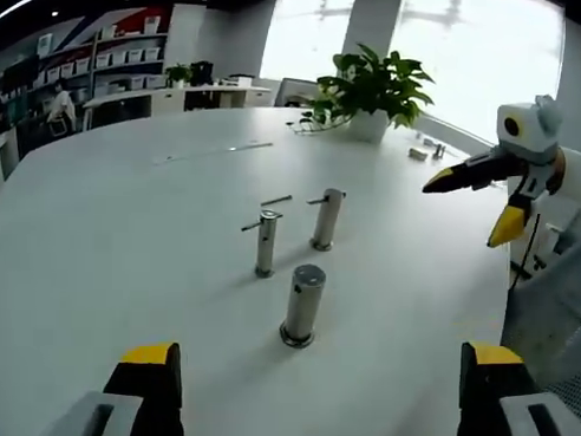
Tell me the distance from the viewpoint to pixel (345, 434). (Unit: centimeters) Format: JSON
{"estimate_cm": 11.0}

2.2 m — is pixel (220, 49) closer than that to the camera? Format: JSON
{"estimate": false}

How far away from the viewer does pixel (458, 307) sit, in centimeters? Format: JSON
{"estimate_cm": 21.3}

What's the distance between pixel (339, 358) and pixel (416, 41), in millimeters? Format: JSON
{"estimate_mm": 2879}

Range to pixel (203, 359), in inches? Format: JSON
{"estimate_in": 5.8}

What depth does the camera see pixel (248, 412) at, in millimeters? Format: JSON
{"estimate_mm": 119}

